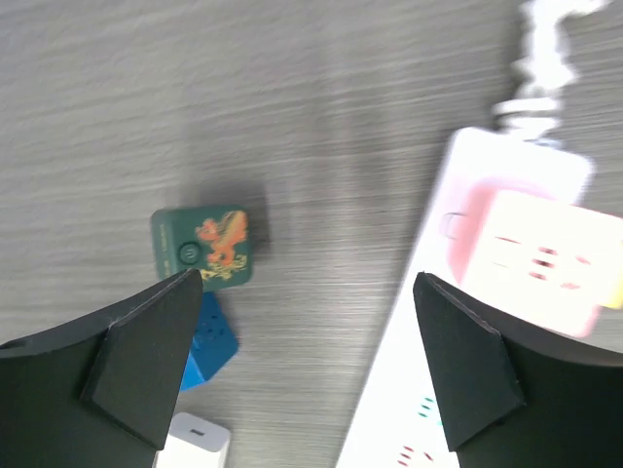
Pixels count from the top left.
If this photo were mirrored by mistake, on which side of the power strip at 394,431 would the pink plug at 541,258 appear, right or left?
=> Left
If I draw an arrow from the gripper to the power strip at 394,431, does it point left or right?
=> Right
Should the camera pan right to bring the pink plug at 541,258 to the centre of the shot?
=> Yes
